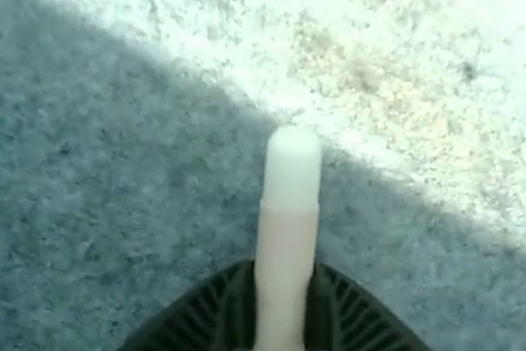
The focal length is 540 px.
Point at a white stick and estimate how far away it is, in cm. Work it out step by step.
Pixel: (288, 221)
Edges: (256, 294), (305, 299)
Size in the image = √((305 - 256)² + (299 - 294)²) = 49 px
Actual size ≈ 1.2 cm
Depth = focal length · actual size / size in the image = 540 · 1.2 / 49 = 13.2 cm
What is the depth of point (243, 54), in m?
0.137
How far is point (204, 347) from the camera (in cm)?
9.9
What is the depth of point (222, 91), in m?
0.139
